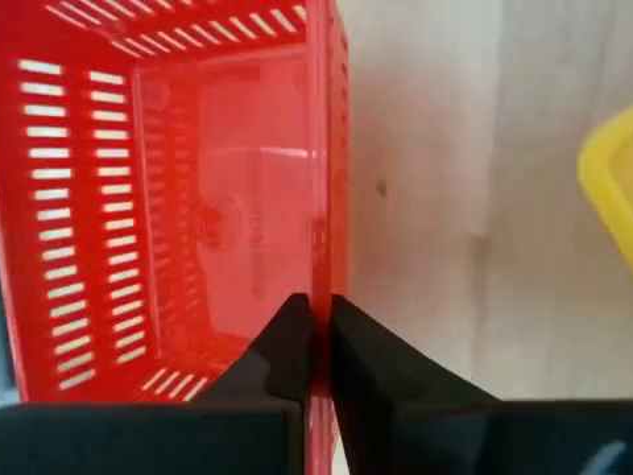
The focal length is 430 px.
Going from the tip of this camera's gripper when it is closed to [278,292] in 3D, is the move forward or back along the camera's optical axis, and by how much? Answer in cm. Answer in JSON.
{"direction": "forward", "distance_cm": 5.5}

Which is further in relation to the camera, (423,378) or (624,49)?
(624,49)

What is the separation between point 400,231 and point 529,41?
7.1cm

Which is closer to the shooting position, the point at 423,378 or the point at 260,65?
the point at 423,378

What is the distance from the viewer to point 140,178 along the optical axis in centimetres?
17.2

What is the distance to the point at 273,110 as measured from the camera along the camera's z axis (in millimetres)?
152

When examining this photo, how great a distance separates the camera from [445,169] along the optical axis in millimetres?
149

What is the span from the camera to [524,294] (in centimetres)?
14.4

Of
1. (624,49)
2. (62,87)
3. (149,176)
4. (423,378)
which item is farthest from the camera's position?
(149,176)

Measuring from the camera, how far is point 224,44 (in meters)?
0.146

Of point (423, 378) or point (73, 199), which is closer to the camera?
point (423, 378)

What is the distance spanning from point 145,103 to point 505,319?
0.510 feet

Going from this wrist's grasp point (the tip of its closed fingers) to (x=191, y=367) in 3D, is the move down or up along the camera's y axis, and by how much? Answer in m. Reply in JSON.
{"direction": "down", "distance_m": 0.037}

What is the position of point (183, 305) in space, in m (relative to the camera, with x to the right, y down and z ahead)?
(-0.057, 0.029, 0.180)

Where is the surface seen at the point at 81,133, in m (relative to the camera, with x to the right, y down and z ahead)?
(-0.088, -0.039, 0.153)

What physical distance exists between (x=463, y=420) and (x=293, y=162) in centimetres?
12.2

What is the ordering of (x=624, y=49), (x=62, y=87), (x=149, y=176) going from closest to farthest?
(x=624, y=49) < (x=62, y=87) < (x=149, y=176)

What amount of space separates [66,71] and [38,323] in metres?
0.090

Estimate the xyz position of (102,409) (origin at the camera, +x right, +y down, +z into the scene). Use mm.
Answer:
(-18, 14, 34)

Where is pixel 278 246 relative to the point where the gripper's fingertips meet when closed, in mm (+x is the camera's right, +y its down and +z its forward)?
(-16, -17, 52)

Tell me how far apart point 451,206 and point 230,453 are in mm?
130

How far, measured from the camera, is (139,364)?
17.7cm

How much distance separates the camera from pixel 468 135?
0.145 meters

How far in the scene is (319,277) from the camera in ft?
0.301

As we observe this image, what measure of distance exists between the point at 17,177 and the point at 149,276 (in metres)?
0.065

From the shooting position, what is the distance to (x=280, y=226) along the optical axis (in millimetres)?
160

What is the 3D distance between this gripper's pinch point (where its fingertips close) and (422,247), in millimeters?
61
